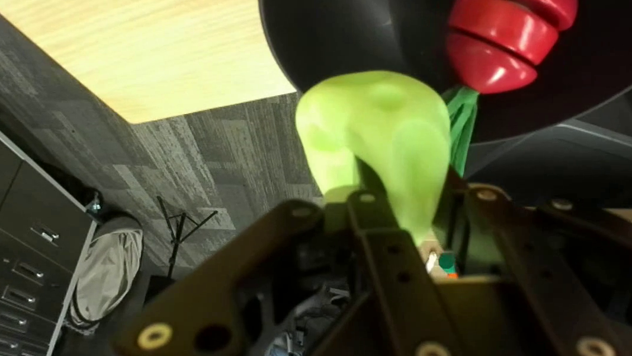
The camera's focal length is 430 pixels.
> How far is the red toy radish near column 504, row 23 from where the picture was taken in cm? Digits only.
18
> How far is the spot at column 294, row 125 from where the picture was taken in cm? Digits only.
174
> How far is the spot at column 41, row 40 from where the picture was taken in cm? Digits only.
28
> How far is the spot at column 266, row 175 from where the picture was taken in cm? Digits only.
209
